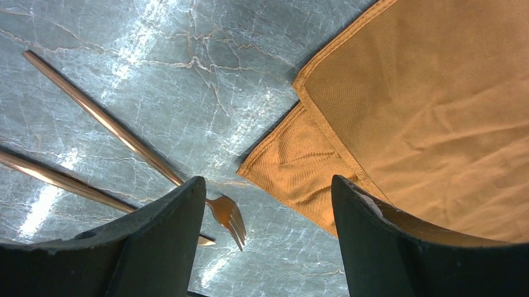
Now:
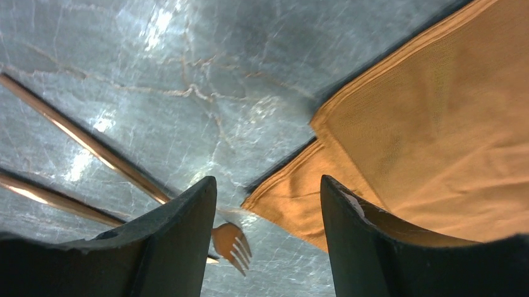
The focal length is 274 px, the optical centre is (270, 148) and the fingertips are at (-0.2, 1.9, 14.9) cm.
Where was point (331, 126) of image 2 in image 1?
[308, 90]
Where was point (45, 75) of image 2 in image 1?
[67, 52]
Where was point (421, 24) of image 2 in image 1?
[368, 1]
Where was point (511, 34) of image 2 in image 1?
[431, 8]
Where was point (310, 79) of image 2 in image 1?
[290, 49]
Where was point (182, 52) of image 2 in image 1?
[187, 28]
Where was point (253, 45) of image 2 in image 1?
[244, 20]
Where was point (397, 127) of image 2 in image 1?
[361, 89]
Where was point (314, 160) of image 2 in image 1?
[297, 124]
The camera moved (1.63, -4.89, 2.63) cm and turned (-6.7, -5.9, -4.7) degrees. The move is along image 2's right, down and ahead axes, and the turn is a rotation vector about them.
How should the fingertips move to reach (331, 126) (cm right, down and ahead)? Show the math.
Match in image 1: (308, 90)
Lens distortion: small
With the camera's turn undone = (308, 90) rotated by (6.7, 5.9, 4.7) degrees = (345, 59)
Shift in y = 59 − 126 = -67 px
Pixels from centre = 59 − 148 = -89 px
Depth = (focal length × move down − pixels from centre × move ahead) ÷ shift = (274 × (-4.89) − (-89) × 2.63) ÷ (-67) = (-1339.86 − (-234.07)) ÷ (-67) = -1105.79 ÷ (-67) = 16.5 cm
Right of the camera = (x − centre x) × depth ÷ focal length = (331 − 270) × 16.5 ÷ 274 = 3.7 cm
Down from the camera = (y − centre y) × depth ÷ focal length = (126 − 148) × 16.5 ÷ 274 = -1.3 cm
From the fingertips = (right, down, depth) − fingertips = (3.7, -1.3, 16.5) − (-0.2, 1.9, 14.9) = (3.9, -3.2, 1.6) cm
Is that point where the fingertips would close? no
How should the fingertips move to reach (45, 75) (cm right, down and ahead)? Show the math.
Match in image 1: (67, 52)
Lens distortion: small
With the camera's turn undone = (67, 52) rotated by (6.7, 5.9, 4.7) degrees = (108, 7)
Shift in y = 7 − 75 = -68 px
Pixels from centre = 7 − 148 = -141 px
Depth = (focal length × move down − pixels from centre × move ahead) ÷ shift = (274 × (-4.89) − (-141) × 2.63) ÷ (-68) = (-1339.86 − (-370.83)) ÷ (-68) = -969.03 ÷ (-68) = 14.3 cm
Right of the camera = (x − centre x) × depth ÷ focal length = (45 − 270) × 14.3 ÷ 274 = -11.7 cm
Down from the camera = (y − centre y) × depth ÷ focal length = (75 − 148) × 14.3 ÷ 274 = -3.8 cm
From the fingertips = (right, down, depth) − fingertips = (-11.7, -3.8, 14.3) − (-0.2, 1.9, 14.9) = (-11.5, -5.7, -0.6) cm
Is that point where the fingertips would close? no
